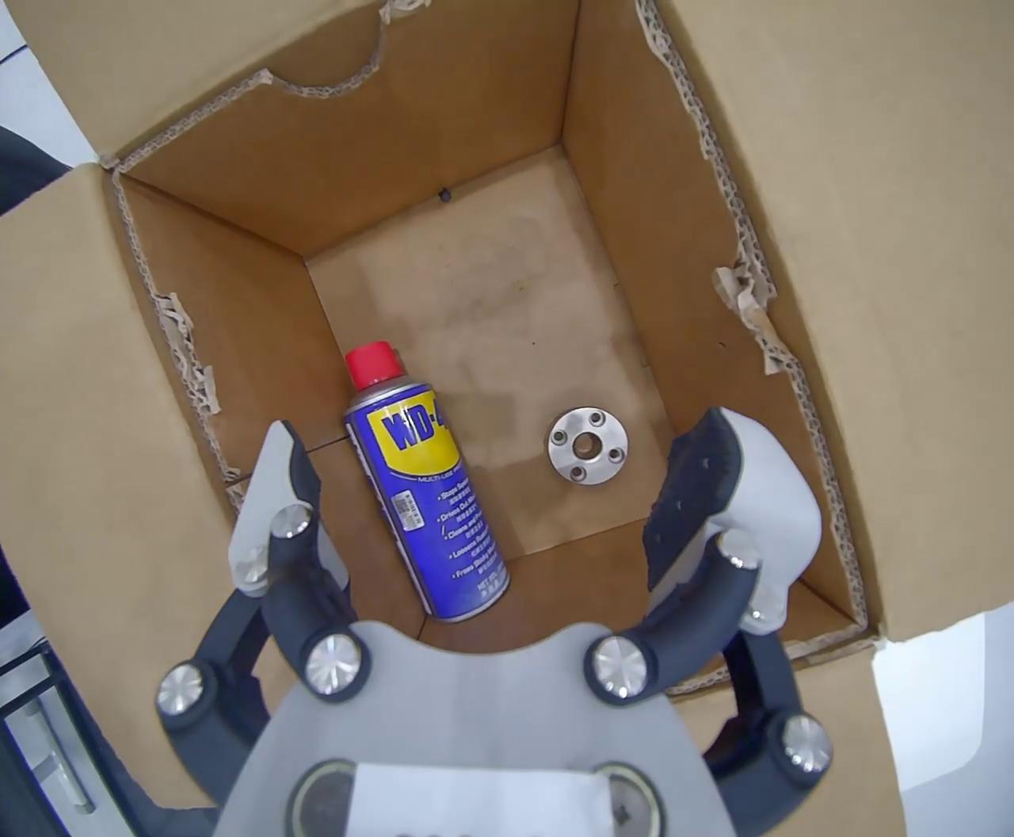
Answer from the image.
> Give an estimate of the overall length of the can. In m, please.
0.198 m end to end.
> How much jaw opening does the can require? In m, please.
0.062 m wide.
